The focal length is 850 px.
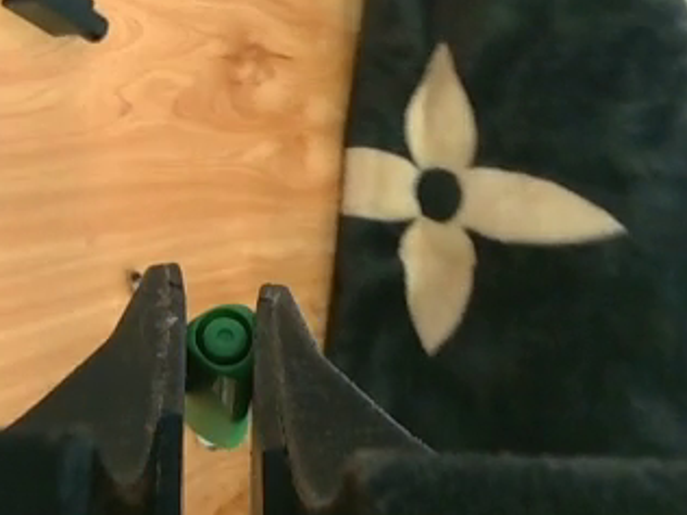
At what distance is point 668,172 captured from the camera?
40.8 centimetres

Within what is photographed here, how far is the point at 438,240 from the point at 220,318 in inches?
11.78

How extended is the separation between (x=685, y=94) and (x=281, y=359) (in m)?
0.365

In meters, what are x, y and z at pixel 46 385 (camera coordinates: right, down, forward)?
(-0.087, 0.038, 0.243)

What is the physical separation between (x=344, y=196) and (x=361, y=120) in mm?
40

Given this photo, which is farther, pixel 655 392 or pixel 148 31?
pixel 655 392

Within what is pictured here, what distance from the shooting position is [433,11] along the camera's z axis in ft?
1.426

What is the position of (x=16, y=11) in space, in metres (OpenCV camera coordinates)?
(-0.089, -0.067, 0.219)

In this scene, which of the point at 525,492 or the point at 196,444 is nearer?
the point at 525,492

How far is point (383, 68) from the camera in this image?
43.3cm

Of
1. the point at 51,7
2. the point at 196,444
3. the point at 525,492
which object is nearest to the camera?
the point at 525,492

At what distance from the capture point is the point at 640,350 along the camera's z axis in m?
0.396

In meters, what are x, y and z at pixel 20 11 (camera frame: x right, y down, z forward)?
(-0.088, -0.067, 0.219)

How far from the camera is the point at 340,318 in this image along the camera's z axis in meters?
0.422

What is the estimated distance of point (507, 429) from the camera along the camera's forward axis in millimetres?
398

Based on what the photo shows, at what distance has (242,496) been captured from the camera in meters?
0.359

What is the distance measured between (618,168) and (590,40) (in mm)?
62

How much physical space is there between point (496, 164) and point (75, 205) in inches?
8.99

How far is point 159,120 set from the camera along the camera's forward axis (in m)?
0.288

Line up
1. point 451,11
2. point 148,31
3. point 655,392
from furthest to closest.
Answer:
point 451,11 → point 655,392 → point 148,31

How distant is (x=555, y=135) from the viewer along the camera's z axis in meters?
0.409

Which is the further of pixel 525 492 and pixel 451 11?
pixel 451 11
